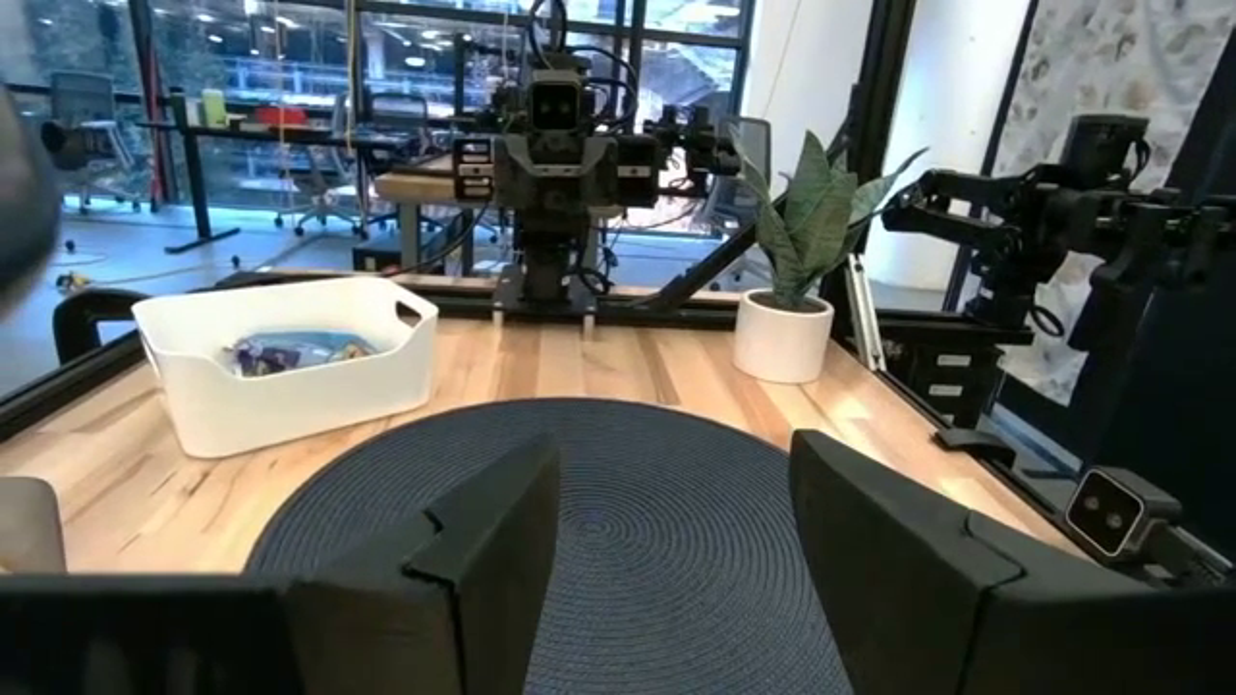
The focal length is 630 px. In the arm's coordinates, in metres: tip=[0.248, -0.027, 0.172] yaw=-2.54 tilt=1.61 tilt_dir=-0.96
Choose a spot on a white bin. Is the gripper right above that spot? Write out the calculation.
White bin: pixel (238, 414)
Spot straight below the gripper: below the picture
Offset right in the picture: about -0.265 m
Offset up in the picture: about 0.292 m
Picture right, in the arm's axes = (cos(yaw), sin(yaw)) = (cos(-2.54), sin(-2.54)) = (-0.824, -0.566)
Picture up, in the arm's axes = (-sin(yaw), cos(yaw)) = (0.566, -0.824)
Move = offset right * picture right + offset up * picture up = -0.265 * (-0.824, -0.566) + 0.292 * (0.566, -0.824) = (0.384, -0.091) m
New position = tip + move = (0.248, -0.027) + (0.384, -0.091) = (0.632, -0.118) m
Distance to move = sqrt(0.384^2 + (-0.091)^2) = 0.395 m
Lined up (within 0.02 m)? 0.395 >= 0.02, so no
